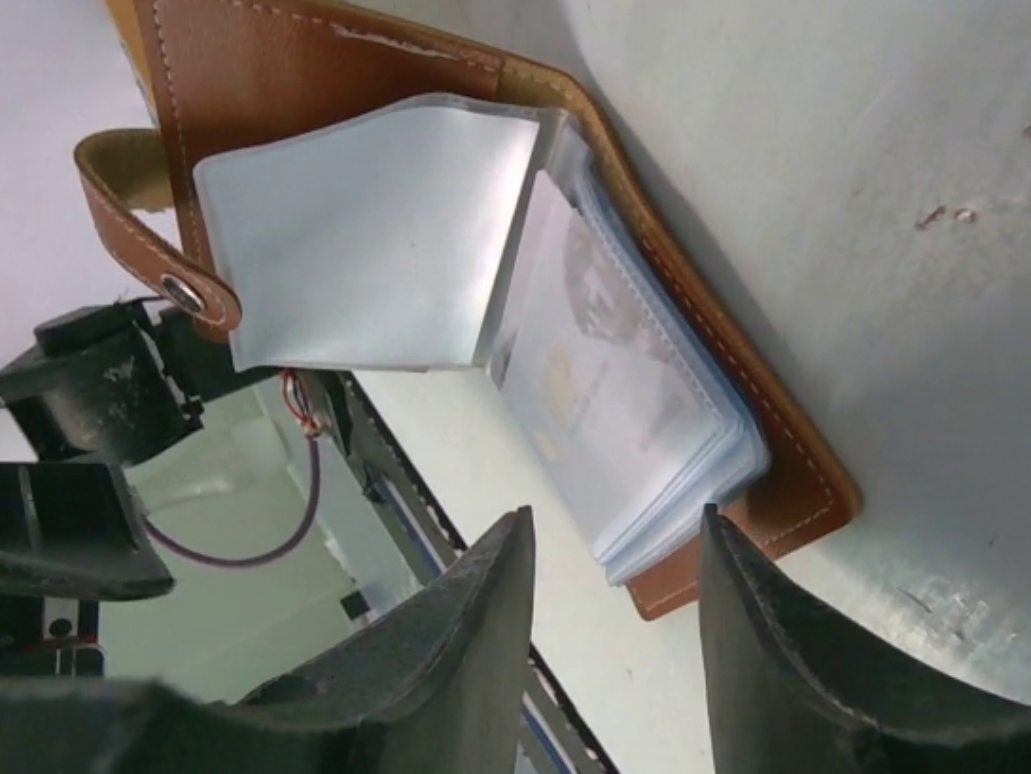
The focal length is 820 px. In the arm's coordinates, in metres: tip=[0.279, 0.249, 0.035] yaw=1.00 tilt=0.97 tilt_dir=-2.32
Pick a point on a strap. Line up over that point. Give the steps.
Strap: at (118, 154)
Going straight down, the gripper lands at: (674, 494)
Offset right in the picture: about -0.091 m
Offset up in the picture: about 0.050 m
Picture right, in the arm's axes = (cos(yaw), sin(yaw)) = (cos(1.00), sin(1.00)) = (0.540, 0.841)
Picture up, in the arm's axes = (-sin(yaw), cos(yaw)) = (-0.841, 0.540)
Move = offset right * picture right + offset up * picture up = -0.091 * (0.540, 0.841) + 0.050 * (-0.841, 0.540) = (-0.091, -0.050) m
New position = tip + move = (0.279, 0.249) + (-0.091, -0.050) = (0.188, 0.199) m
Distance to move = sqrt((-0.091)^2 + (-0.050)^2) = 0.104 m
Lined up already (within 0.02 m)? 0.104 >= 0.02, so no
